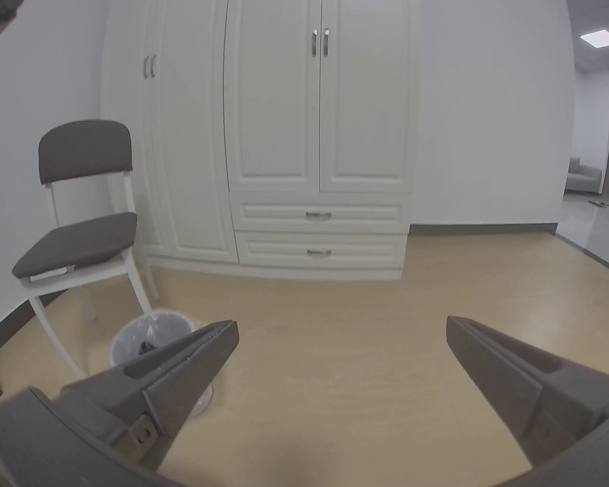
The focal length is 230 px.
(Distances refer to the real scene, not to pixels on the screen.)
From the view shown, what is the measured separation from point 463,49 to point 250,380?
197.2 centimetres

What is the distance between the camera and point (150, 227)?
113.5 centimetres

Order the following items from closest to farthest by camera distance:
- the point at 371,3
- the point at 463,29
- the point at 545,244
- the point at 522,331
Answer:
1. the point at 371,3
2. the point at 522,331
3. the point at 463,29
4. the point at 545,244

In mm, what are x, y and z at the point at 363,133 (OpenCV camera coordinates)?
(222, -422, 789)

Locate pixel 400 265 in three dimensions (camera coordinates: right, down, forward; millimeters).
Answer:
(450, 112, 1017)

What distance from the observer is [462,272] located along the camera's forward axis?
105.9 cm

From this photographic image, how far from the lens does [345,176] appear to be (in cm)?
87.6

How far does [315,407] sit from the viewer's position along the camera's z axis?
1.869 ft

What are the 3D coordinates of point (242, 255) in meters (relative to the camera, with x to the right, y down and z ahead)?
(-0.305, 0.062, 1.117)

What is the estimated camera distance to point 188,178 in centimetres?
97.5

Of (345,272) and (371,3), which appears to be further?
(345,272)

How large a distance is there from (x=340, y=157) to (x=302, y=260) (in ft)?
1.630

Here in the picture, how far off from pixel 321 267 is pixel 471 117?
131.9 cm

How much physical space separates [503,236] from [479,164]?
2.162 ft

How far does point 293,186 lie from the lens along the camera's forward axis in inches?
36.29

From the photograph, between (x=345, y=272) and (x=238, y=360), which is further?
(x=345, y=272)

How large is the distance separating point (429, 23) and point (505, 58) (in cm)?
59.4

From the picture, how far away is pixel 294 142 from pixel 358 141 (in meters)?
0.254

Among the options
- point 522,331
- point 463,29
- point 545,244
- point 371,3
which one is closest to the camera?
point 371,3

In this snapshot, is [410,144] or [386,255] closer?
[410,144]

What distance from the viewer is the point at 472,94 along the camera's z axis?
988mm

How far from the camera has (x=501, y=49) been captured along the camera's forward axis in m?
0.794

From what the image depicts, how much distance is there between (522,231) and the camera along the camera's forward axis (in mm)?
1393
